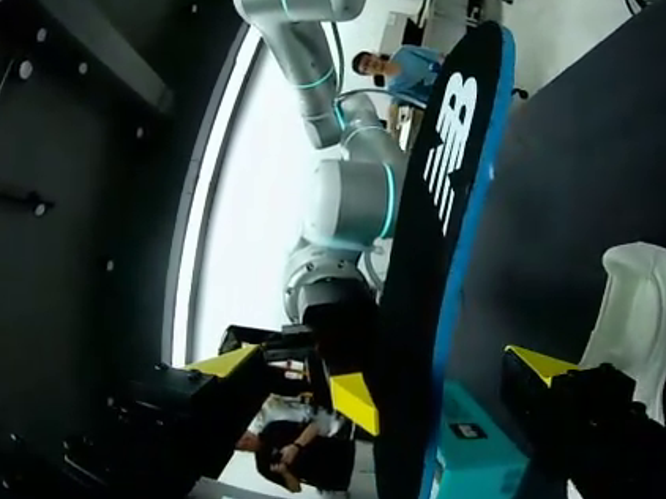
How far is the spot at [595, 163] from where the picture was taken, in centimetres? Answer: Approximately 34.8 centimetres
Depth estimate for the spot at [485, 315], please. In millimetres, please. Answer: Approximately 651 millimetres
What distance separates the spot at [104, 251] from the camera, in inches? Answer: Approximately 106.9 inches
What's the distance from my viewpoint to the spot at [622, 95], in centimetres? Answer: Approximately 28.1 centimetres
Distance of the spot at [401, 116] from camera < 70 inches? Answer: Nope
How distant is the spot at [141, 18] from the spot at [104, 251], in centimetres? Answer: Approximately 220.3 centimetres
